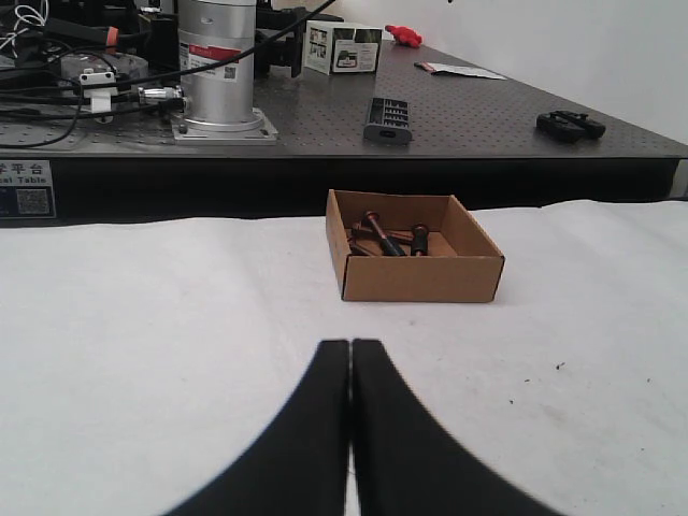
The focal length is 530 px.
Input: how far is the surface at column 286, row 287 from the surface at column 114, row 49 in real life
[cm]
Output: Somewhere around 48.8 cm.
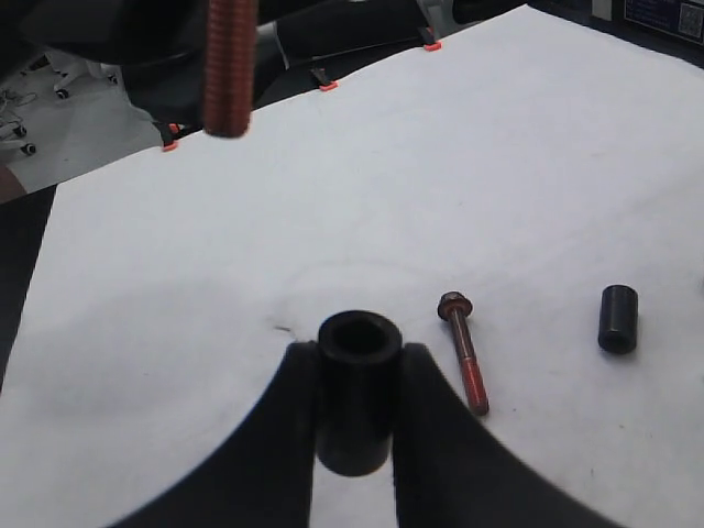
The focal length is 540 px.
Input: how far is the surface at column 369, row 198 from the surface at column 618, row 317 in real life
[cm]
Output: Somewhere around 21.8 cm.
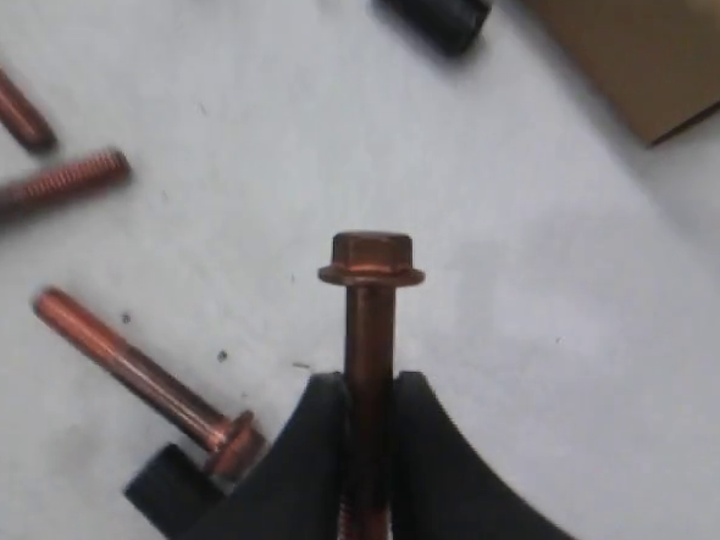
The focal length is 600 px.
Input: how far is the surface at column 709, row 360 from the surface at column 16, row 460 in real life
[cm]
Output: Somewhere around 20.3 cm.
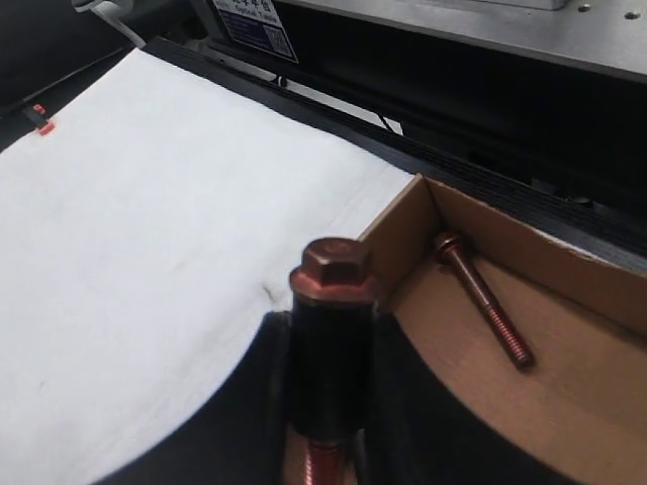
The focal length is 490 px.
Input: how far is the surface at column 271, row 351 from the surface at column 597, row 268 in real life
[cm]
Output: Somewhere around 15.2 cm.
